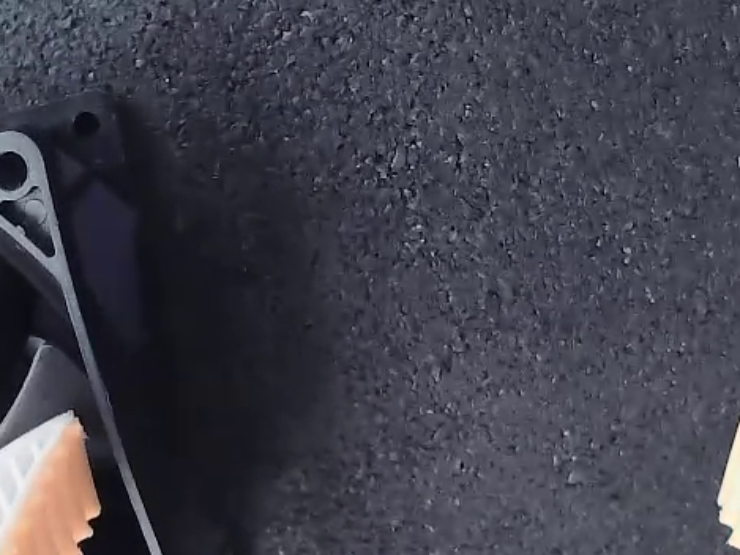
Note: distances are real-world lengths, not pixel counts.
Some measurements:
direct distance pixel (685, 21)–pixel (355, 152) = 52 millimetres
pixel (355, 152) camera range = 122 millimetres
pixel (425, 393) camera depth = 134 millimetres
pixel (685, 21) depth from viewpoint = 114 millimetres
